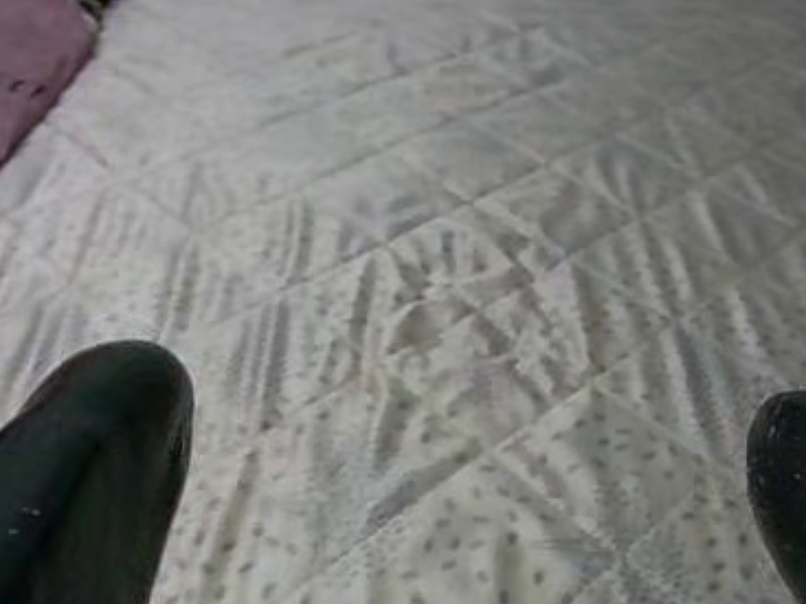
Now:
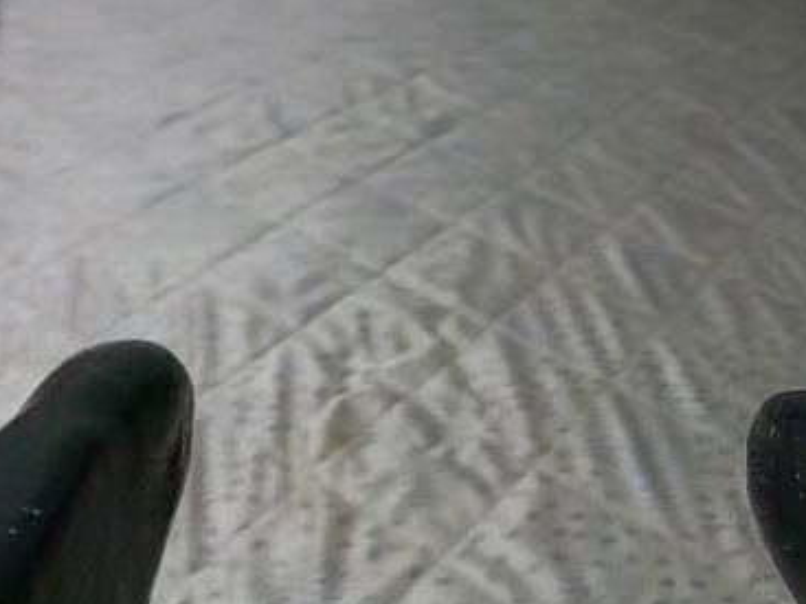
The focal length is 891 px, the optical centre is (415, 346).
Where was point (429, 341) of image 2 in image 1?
[506, 265]
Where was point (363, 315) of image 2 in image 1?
[447, 236]
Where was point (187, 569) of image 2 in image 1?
[258, 428]
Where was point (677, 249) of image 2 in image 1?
[765, 208]
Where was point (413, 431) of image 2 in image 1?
[480, 340]
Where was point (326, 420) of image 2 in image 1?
[399, 321]
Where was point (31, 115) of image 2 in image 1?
[171, 38]
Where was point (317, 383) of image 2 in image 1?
[396, 289]
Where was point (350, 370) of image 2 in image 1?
[428, 282]
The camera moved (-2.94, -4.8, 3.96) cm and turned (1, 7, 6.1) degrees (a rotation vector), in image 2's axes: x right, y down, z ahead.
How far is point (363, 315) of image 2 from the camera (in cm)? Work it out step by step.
In image 1: (447, 236)
Lens distortion: small
With the camera's turn undone = (447, 236) rotated by (-1, -7, -6.1) degrees = (327, 254)
Shift in y = 254 − 315 = -61 px
Pixels from centre = 254 − 346 = -92 px
Depth = (focal length × move down − pixels from centre × move ahead) / shift = (891 × (-4.8) − (-92) × 3.96) / (-61) = (-4276.8 − (-364.32)) / (-61) = -3912.48 / (-61) = 64.1 cm
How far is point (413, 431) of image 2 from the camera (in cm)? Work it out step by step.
In image 1: (480, 340)
Lens distortion: small
With the camera's turn undone = (480, 340) rotated by (-1, -7, -6.1) degrees = (371, 354)
Shift in y = 354 − 431 = -77 px
Pixels from centre = 354 − 346 = 8 px
Depth = (focal length × move down − pixels from centre × move ahead) / shift = (891 × (-4.8) − 8 × 3.96) / (-77) = (-4276.8 − 31.68) / (-77) = -4308.48 / (-77) = 56.0 cm
